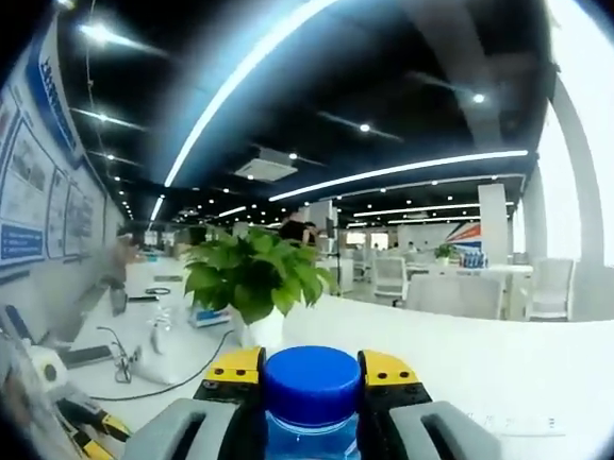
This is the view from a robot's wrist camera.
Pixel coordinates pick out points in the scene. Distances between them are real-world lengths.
distance between the spot at (251,342) and the spot at (233,65) = 2.5 m.
the spot at (368,98) distance from lens = 2.3 m.
deeper object, the spot at (459,154) vs the spot at (452,387) = The spot at (459,154).
the spot at (211,279) depth from viewpoint = 0.4 m.
larger camera distance the spot at (424,233) or the spot at (251,342) = The spot at (424,233).
